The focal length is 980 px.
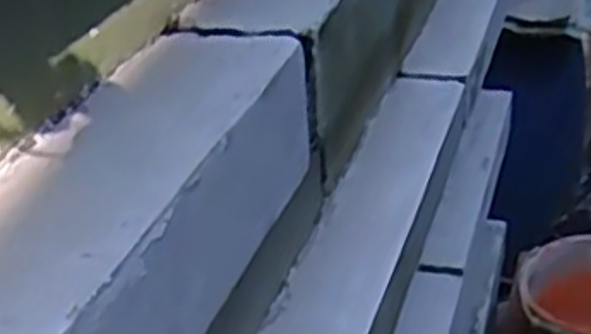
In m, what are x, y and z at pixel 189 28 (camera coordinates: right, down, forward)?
(-0.060, -0.078, 0.552)

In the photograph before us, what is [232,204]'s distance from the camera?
17.51 inches

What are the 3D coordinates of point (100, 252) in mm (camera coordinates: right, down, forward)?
(-69, 30, 346)

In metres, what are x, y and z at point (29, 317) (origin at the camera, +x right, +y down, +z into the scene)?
(-0.086, 0.049, 0.317)

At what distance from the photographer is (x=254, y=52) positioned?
0.513 meters

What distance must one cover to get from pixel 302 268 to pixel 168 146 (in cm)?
41.8

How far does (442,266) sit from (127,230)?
3.310ft

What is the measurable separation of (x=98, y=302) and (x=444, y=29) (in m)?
0.960

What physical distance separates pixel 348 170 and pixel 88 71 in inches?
20.61

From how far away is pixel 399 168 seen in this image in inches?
38.27

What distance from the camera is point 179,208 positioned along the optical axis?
38.6cm

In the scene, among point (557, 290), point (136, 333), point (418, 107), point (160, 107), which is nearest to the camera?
point (136, 333)

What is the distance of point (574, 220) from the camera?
170.5 cm

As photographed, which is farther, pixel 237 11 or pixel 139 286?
pixel 237 11

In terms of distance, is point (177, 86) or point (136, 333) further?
point (177, 86)

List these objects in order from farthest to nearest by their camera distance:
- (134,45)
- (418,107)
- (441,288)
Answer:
1. (441,288)
2. (418,107)
3. (134,45)

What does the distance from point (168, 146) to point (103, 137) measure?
0.104ft

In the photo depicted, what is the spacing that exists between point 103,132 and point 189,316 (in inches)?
3.71

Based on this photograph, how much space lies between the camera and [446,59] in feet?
3.932

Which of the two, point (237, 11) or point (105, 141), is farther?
point (237, 11)

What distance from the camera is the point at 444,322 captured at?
1286mm

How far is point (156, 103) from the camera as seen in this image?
1.528 ft

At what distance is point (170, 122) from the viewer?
0.447 meters
